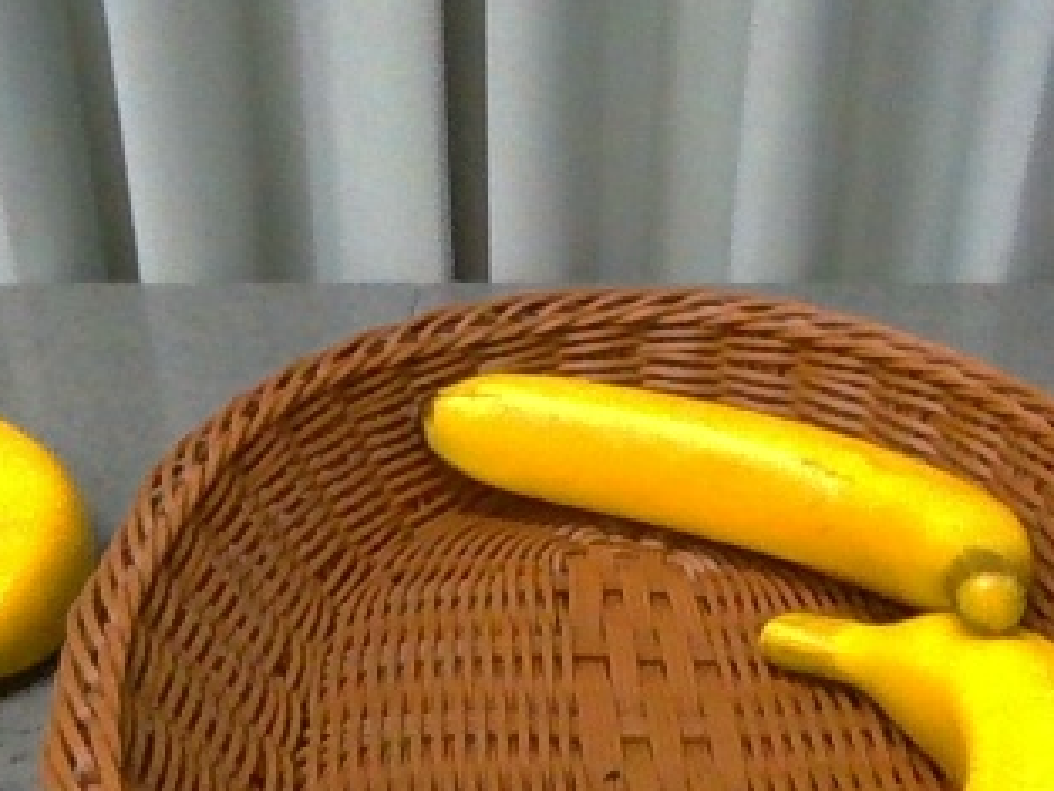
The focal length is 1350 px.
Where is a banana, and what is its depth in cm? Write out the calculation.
Position in the image: (833, 503)
Endpoints: (716, 538), (753, 412)
Size in the image = sqrt((753 - 716)^2 + (538 - 412)^2) = 131 px
Actual size: about 3.8 cm
Depth = focal length * actual size / size in the image = 1350 * 3.8 / 131 = 39.2 cm
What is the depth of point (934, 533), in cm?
33.7
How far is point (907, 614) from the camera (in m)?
0.366
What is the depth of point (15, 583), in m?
0.370
